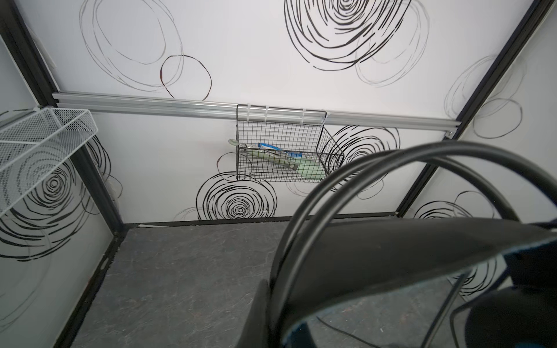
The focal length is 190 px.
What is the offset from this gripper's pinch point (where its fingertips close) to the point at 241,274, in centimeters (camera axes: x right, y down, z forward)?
(-11.0, 23.5, 51.4)

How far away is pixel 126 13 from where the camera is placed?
1.343 ft

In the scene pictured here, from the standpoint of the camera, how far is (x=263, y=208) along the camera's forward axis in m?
0.811

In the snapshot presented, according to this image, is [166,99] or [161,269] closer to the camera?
[166,99]

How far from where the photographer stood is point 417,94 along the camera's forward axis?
24.32 inches

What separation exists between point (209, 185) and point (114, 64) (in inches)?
15.67

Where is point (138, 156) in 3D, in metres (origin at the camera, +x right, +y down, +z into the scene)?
(-0.430, -0.060, 0.603)

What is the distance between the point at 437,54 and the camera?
55.4cm

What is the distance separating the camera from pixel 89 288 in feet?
1.839

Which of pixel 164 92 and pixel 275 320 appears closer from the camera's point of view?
pixel 275 320

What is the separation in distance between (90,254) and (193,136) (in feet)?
1.509

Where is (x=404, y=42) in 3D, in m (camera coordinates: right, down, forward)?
(0.345, -0.340, 0.522)

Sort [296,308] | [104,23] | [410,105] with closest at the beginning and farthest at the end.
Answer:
[296,308], [104,23], [410,105]

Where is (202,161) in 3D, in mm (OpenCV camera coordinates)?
(-247, -50, 646)

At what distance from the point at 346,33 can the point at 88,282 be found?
0.971m

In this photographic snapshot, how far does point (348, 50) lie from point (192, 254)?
73.4cm

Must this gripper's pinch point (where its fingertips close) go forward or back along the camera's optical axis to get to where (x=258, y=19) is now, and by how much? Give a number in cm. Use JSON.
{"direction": "forward", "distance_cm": 35.3}

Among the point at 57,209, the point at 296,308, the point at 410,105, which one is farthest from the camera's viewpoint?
the point at 410,105

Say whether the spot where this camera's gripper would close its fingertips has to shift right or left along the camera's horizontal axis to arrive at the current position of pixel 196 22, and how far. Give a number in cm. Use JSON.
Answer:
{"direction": "left", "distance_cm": 17.8}

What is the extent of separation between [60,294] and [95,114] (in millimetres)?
440

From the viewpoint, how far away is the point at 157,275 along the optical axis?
57.5cm

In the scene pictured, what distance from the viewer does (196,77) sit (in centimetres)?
50.0

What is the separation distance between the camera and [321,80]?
546 millimetres

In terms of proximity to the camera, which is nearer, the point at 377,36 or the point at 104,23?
the point at 104,23

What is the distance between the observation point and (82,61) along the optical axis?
1.461 feet

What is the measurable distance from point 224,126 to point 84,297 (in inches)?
23.63

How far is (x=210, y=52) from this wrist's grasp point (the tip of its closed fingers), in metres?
0.529
